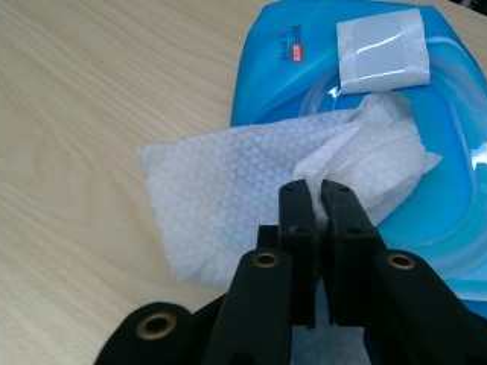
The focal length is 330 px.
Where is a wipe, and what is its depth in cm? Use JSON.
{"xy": [384, 60], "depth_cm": 14.8}
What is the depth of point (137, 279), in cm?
15.5
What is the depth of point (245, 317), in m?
0.053
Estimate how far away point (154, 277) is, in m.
0.156
